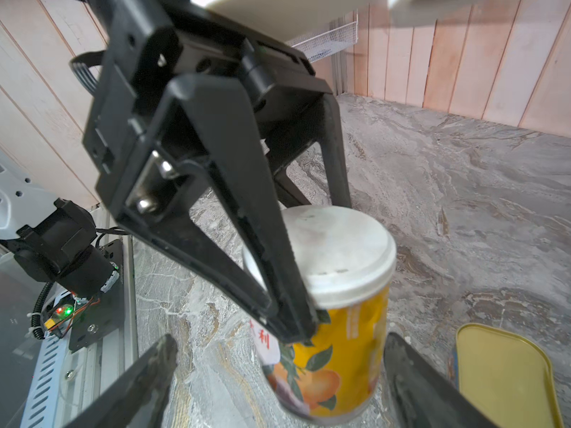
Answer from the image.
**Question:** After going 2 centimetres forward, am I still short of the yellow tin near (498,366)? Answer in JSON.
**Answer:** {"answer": true}

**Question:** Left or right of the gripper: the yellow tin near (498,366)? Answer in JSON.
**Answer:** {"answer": "right"}

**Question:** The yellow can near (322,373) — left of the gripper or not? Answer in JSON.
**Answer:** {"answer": false}

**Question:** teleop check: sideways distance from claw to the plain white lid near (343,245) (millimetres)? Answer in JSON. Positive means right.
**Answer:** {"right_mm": 27}

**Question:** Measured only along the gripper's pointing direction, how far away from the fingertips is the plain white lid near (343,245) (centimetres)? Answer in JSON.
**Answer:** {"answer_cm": 1.7}

